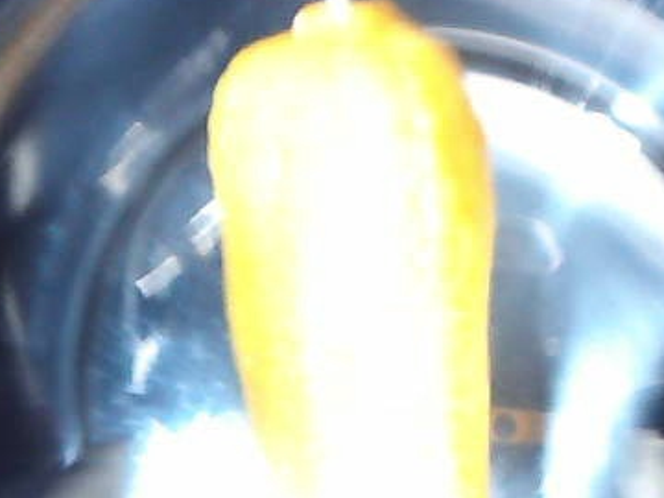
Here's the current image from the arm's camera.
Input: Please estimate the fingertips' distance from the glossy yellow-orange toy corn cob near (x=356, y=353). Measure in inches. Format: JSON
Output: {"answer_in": 1.5}
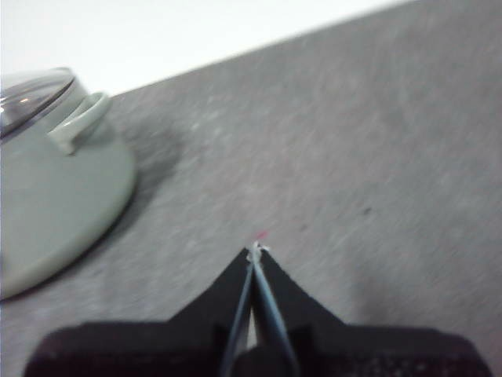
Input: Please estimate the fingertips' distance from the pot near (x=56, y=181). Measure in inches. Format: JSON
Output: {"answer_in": 9.7}
